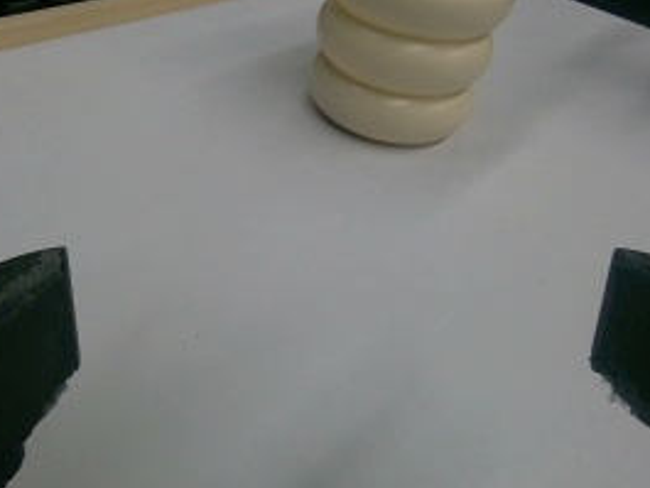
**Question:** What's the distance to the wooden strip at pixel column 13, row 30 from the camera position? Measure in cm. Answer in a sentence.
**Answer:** From the lens, the wooden strip at pixel column 13, row 30 is about 38.9 centimeters away.

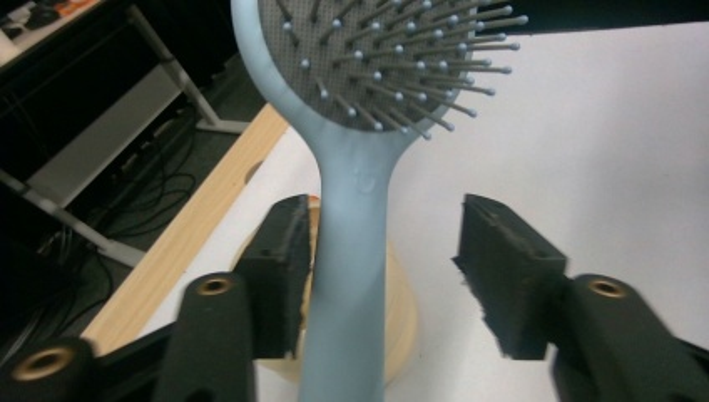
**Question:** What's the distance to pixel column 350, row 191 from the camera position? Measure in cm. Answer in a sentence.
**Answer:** From the lens, pixel column 350, row 191 is about 10.4 centimeters away.

